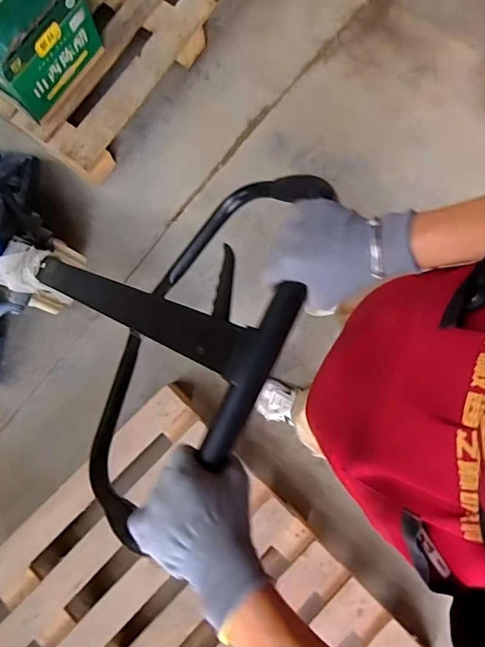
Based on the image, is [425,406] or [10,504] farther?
[10,504]

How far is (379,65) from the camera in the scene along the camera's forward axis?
1443mm

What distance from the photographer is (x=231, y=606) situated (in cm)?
33.4

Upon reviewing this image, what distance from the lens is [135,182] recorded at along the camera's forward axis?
1411 millimetres

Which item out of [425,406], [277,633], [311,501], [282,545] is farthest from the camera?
[311,501]

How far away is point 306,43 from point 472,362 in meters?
1.49

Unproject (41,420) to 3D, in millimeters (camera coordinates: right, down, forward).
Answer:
(-545, 259, 1268)

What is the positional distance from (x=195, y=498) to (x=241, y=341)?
14.0cm

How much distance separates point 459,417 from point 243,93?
4.638ft

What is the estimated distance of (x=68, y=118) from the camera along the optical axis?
137.8 centimetres

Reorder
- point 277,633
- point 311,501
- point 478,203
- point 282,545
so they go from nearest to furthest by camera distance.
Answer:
point 277,633, point 478,203, point 282,545, point 311,501

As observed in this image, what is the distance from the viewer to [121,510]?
1.508ft

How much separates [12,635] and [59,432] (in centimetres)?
47.0

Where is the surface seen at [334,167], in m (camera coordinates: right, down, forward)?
(0.268, -0.456, 1.317)

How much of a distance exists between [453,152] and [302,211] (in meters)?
1.23

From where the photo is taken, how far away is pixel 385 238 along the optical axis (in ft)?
1.24

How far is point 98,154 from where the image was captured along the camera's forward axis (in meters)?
1.30

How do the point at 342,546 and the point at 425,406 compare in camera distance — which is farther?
the point at 342,546

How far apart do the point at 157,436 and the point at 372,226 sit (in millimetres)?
935

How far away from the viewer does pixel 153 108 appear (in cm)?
140.4

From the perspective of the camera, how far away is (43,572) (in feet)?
3.90

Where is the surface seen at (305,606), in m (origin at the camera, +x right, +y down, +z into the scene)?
(0.152, 0.677, 1.148)

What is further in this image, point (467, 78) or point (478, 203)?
point (467, 78)
